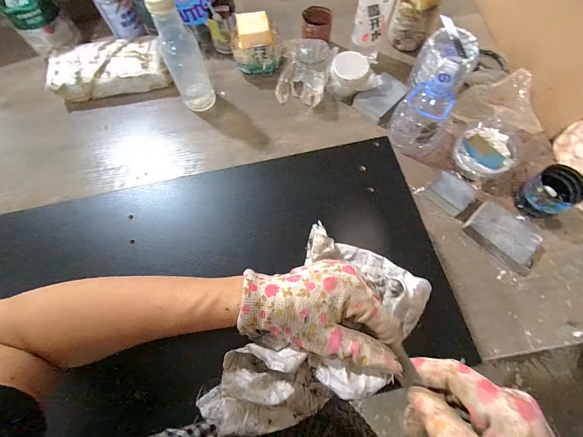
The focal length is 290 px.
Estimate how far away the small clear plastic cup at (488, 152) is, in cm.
52.1
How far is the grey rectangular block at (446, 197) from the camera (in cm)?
50.9
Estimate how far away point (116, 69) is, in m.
0.578
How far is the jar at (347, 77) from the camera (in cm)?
58.3
